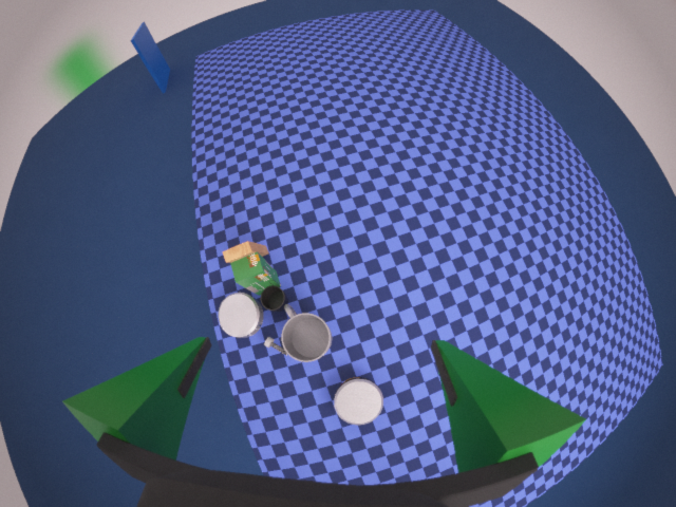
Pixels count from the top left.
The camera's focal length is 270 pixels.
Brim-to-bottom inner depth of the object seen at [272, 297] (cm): 4 centimeters
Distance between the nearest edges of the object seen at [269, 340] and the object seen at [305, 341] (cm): 1 centimeter
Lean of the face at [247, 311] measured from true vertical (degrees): 90°
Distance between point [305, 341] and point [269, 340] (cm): 7 centimeters
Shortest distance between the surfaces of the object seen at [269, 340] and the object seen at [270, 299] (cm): 5 centimeters
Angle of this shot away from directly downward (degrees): 19°
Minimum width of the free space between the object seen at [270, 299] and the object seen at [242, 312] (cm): 1 centimeter
